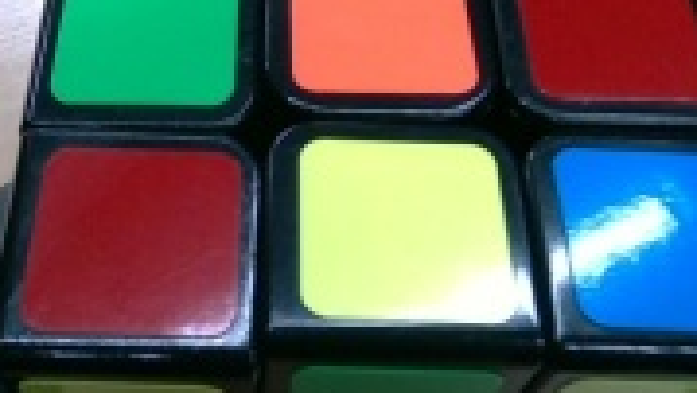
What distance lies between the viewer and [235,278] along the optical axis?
0.060m

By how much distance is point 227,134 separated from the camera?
0.067 meters

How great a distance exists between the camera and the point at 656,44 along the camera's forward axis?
0.075 metres

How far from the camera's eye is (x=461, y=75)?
7.1 centimetres

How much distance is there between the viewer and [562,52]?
0.240 ft

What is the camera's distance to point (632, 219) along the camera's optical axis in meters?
0.066

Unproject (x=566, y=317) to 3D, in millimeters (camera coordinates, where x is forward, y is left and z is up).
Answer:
(61, -15, -8)

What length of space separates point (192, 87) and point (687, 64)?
4.1 cm

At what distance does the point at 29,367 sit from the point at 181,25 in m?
0.031

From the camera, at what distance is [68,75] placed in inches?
2.67

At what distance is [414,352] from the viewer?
0.194 feet

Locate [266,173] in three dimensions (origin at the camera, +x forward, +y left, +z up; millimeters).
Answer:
(66, 7, 2)

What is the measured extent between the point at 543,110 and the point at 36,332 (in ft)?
0.140

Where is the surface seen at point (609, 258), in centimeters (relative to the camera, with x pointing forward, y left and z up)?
(6.4, -1.9, -0.5)

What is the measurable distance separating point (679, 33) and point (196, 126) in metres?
0.042

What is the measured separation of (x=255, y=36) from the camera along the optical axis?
7.1 centimetres
